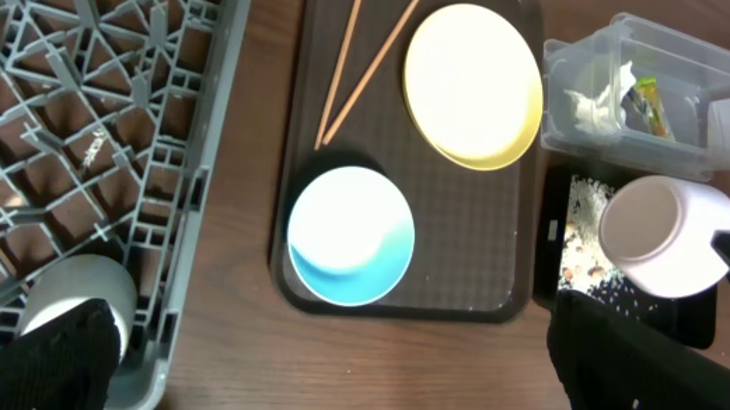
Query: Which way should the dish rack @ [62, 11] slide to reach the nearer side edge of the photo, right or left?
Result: left
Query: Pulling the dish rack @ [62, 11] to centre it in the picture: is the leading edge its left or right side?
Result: right
